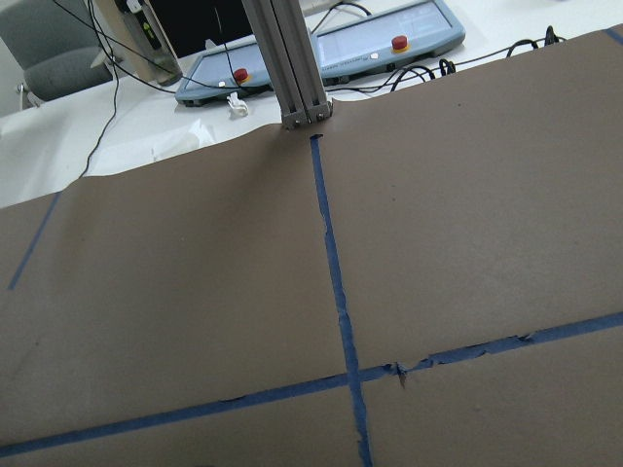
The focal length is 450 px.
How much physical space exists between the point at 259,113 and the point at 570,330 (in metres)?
0.71

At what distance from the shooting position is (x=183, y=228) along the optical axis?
21.24 inches

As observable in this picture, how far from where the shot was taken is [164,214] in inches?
22.41

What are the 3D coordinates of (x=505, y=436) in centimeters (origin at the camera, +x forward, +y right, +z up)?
(29.3, 12.6, -13.3)

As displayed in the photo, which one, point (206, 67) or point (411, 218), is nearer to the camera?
point (411, 218)

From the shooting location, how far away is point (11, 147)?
1.13 meters

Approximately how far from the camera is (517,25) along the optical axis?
2.816ft

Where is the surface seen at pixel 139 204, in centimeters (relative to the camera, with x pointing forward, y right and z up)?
(60.0, -23.1, 3.6)

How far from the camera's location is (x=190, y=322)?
17.14 inches

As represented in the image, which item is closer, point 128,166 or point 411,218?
point 411,218

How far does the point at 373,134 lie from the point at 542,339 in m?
0.32

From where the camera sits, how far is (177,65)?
3.661 feet

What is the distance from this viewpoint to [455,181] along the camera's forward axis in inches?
18.43

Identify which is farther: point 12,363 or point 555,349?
point 12,363

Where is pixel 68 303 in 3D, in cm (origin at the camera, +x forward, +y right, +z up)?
(50.4, -27.3, -8.0)

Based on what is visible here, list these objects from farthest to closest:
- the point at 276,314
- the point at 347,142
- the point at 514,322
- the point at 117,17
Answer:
the point at 117,17
the point at 347,142
the point at 276,314
the point at 514,322

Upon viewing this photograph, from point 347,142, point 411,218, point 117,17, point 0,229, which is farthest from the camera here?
point 117,17

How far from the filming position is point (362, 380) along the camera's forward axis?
13.61 inches

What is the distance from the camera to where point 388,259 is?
0.42m

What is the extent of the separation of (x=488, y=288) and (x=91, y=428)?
356 mm

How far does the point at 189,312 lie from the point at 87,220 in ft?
0.87

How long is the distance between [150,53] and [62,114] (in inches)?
12.65

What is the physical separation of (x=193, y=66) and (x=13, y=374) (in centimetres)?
82.6
